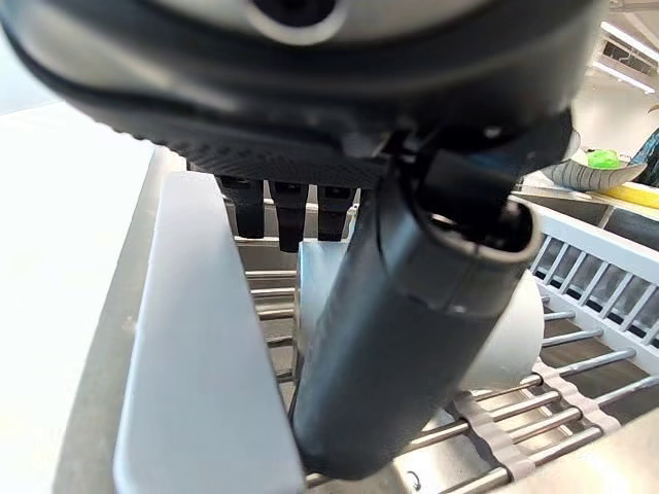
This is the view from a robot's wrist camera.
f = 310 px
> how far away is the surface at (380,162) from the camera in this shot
About 6.0 centimetres.
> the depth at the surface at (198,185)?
Around 19.3 centimetres.
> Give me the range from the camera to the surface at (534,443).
It's about 17.2 centimetres away.
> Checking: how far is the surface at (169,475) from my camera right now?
The depth is 7.0 centimetres.
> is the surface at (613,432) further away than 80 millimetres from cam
yes
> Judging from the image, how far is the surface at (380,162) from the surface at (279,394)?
That's roughly 7.1 centimetres.
